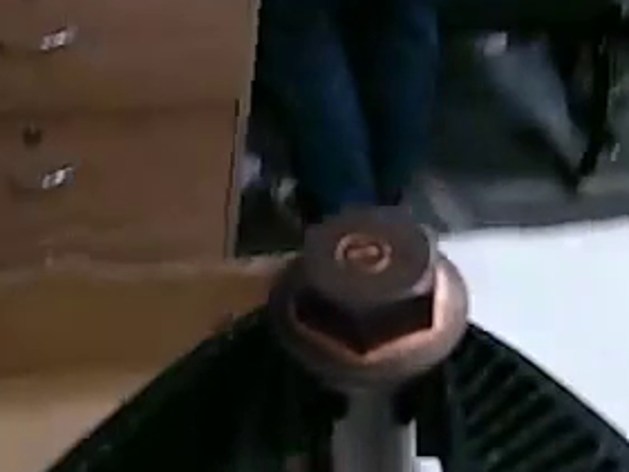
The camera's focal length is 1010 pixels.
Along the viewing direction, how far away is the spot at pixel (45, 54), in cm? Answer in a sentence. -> The spot at pixel (45, 54) lies at roughly 137 cm from the camera.
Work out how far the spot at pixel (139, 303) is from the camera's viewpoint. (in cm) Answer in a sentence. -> The spot at pixel (139, 303) appears at a camera distance of 44 cm.
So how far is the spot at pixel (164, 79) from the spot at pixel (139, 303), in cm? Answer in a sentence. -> The real-world distance between the spot at pixel (164, 79) and the spot at pixel (139, 303) is approximately 102 cm.
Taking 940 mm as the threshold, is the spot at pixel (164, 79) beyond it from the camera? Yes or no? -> Yes.
